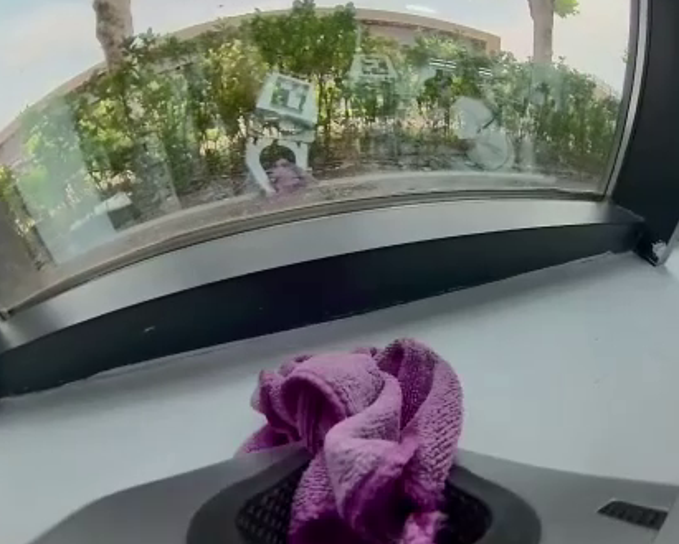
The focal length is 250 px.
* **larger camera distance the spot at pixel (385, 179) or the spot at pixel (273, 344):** spot at pixel (385, 179)
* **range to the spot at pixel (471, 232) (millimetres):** 169
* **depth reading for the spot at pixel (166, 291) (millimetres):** 138
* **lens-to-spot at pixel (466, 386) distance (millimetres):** 124
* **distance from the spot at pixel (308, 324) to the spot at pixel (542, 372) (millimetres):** 164
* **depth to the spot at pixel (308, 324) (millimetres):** 172
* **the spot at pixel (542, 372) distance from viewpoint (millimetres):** 123
